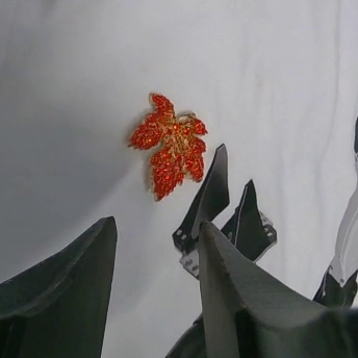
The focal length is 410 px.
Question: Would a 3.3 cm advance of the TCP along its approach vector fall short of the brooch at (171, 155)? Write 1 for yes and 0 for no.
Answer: 1

